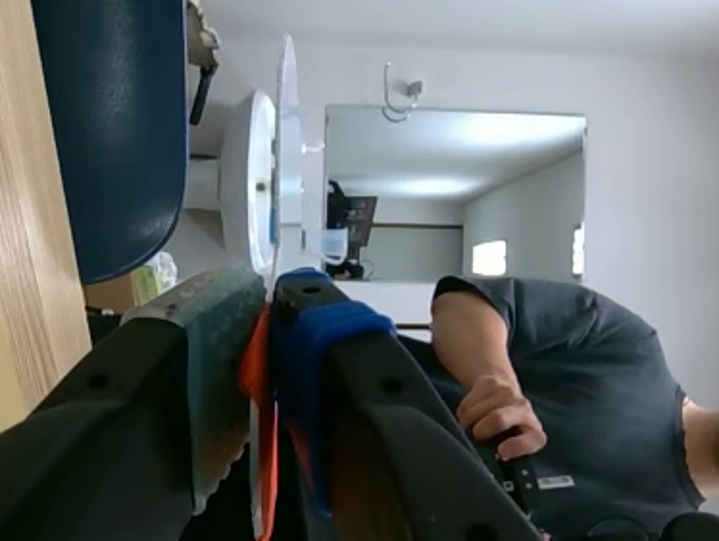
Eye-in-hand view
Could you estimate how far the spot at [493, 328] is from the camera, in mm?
977 mm.
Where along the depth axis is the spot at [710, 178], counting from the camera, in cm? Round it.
253 cm.
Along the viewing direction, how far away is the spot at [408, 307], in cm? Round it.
260 cm.
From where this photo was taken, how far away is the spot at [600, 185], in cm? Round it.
254 cm.
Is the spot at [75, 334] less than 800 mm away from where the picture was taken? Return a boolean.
True
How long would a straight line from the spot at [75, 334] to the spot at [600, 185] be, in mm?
2260 mm.
